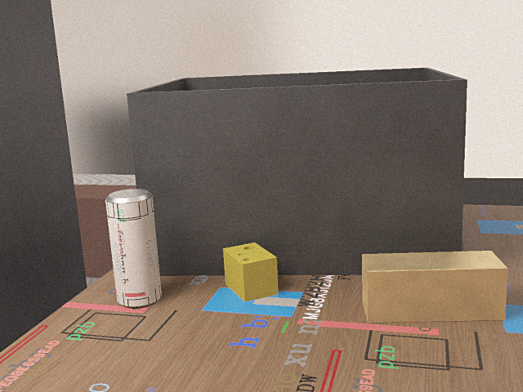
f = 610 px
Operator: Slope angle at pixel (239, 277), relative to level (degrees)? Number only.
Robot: 90
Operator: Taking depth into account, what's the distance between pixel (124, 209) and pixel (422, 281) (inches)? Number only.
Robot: 13.1
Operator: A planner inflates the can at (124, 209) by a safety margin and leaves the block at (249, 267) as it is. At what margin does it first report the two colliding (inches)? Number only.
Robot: 3.3
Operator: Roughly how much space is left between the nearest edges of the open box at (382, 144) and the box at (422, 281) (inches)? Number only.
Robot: 3.1
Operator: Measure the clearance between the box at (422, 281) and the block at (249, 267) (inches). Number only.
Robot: 4.0
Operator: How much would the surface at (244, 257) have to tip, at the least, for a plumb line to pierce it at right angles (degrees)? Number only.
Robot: 1
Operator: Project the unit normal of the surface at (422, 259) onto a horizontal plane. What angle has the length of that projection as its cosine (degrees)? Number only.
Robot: 90
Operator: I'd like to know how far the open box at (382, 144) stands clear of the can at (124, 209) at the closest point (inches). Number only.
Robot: 2.1
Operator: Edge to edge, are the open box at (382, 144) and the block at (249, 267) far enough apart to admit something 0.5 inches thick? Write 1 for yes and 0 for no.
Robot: 0
